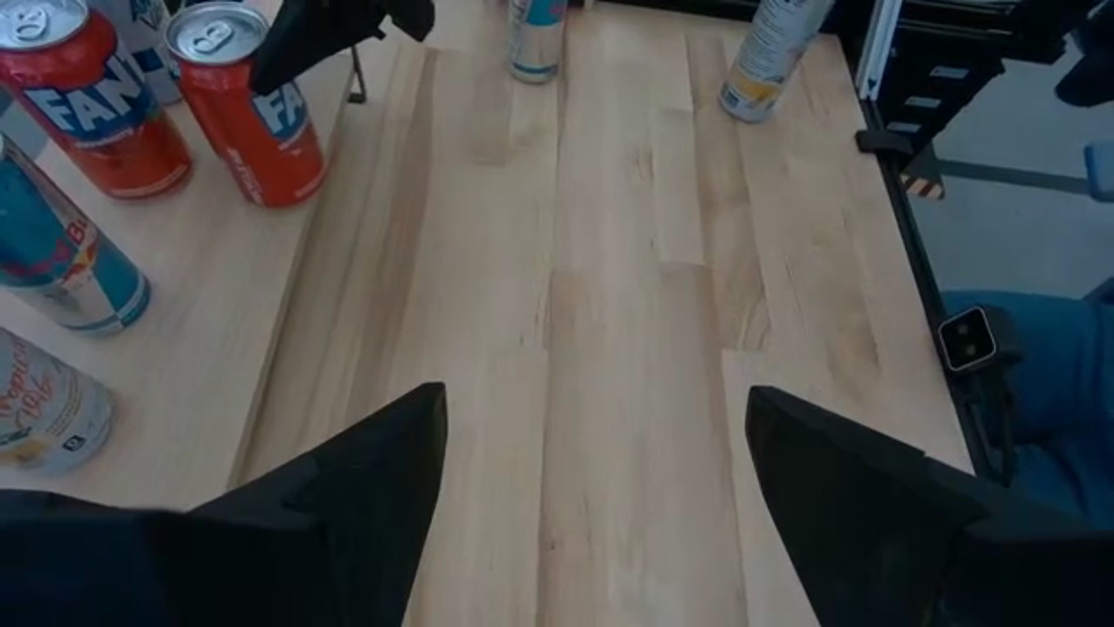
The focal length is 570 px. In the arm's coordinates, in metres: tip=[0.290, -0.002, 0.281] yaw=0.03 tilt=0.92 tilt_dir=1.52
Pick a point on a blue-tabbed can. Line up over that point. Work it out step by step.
Blue-tabbed can: pixel (67, 270)
Going straight down, the gripper lands at: (531, 596)
Gap right in the picture ~ -0.258 m
Gap up in the picture ~ 0.139 m
Picture right, in the arm's axes = (cos(yaw), sin(yaw)) = (cos(0.03), sin(0.03)) = (1.000, 0.030)
Picture up, in the arm's axes = (-sin(yaw), cos(yaw)) = (-0.030, 1.000)
Move = gap right * picture right + gap up * picture up = -0.258 * (1.000, 0.030) + 0.139 * (-0.030, 1.000) = (-0.262, 0.131) m
New position = tip + move = (0.290, -0.002) + (-0.262, 0.131) = (0.028, 0.129) m
Distance to move = sqrt((-0.262)**2 + 0.131**2) = 0.293 m
Already lined up (within 0.02 m)? 0.293 >= 0.02, so no
